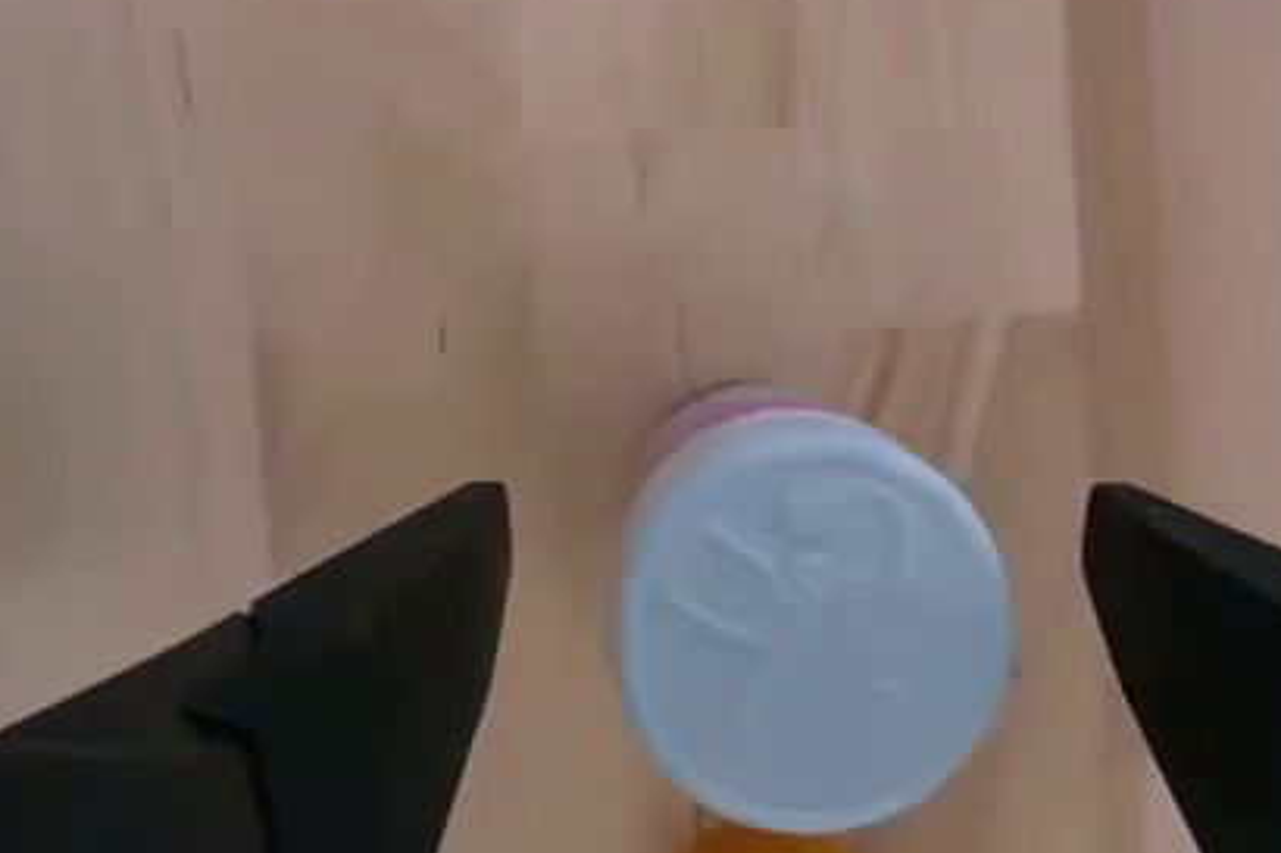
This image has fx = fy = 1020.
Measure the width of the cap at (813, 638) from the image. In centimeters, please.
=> about 3.6 centimeters
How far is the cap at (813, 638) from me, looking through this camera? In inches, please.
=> about 3.6 inches
